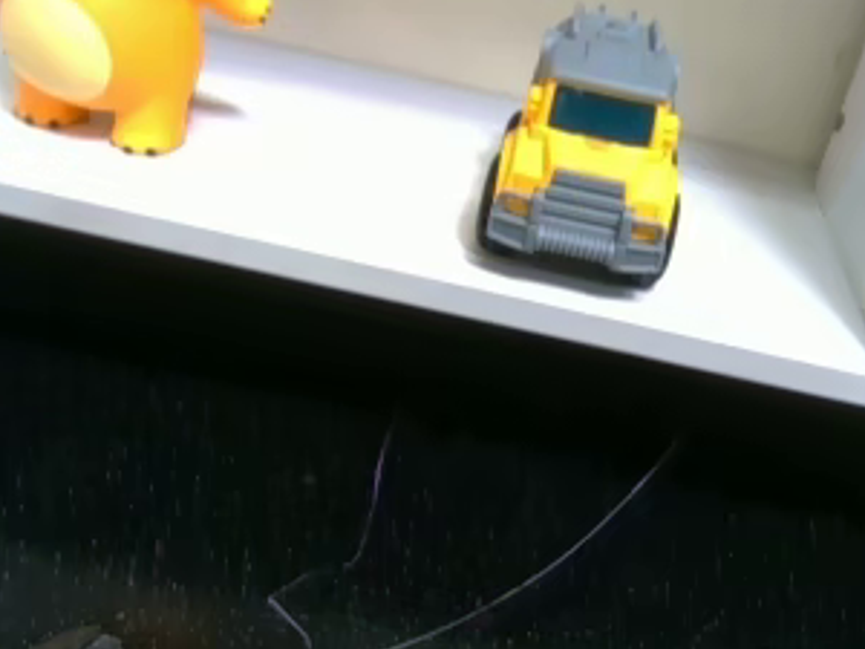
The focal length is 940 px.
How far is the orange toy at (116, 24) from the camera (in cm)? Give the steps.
True size ≈ 8.2 cm
Opposite edges: (1, 24), (260, 24)
Size in pixels = 260 - 1 = 259 px
Depth = focal length * true size / size in pixels = 940 * 8.2 / 259 = 29.8 cm
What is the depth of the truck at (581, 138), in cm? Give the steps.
True size ≈ 5.3 cm
Opposite edges: (508, 121), (677, 161)
Size in pixels = sqrt((677 - 508)^2 + (161 - 121)^2) = 174 px
Depth = focal length * true size / size in pixels = 940 * 5.3 / 174 = 28.6 cm
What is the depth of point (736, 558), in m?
0.346
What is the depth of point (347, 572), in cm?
30.7
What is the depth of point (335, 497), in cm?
33.6
